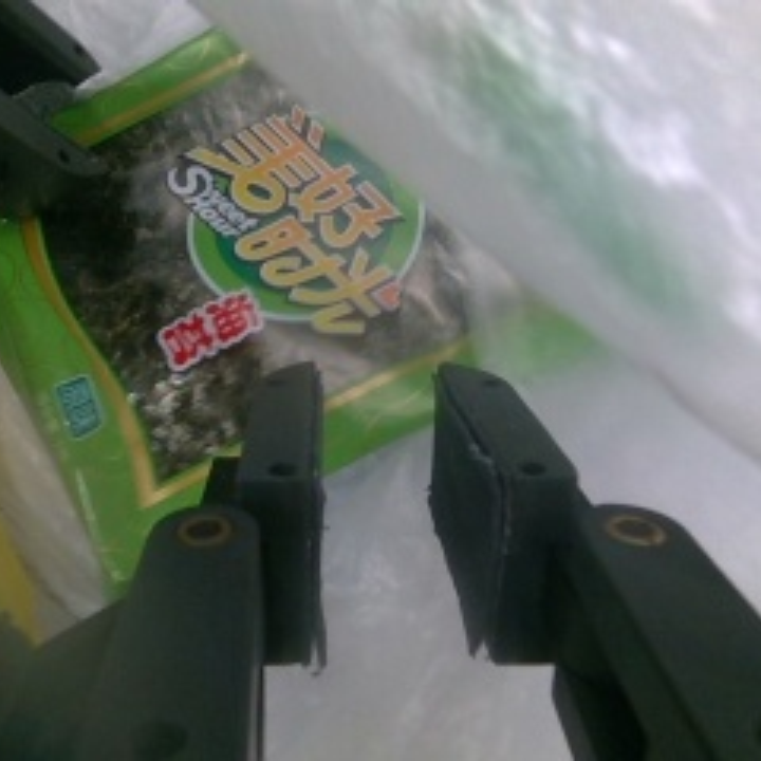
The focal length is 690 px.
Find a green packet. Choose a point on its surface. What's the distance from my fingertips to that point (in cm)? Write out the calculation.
Where the fingertips would meet: at (370, 420), depth ≈ 11.2 cm
Green packet: at (255, 258), depth ≈ 15.1 cm
Forward = object depth − fingertip depth = 15.1 − 11.2 = 3.9 cm
Right of the fingertips ≈ -2.2 cm
Down from the fingertips ≈ -3.3 cm
Straight-line distance = √(forward² + right² + down²) = √(3.9² + (-2.2)² + (-3.3)²) = 5.6 cm
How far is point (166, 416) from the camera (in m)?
0.139
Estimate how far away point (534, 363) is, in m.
0.156
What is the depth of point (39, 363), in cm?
14.4
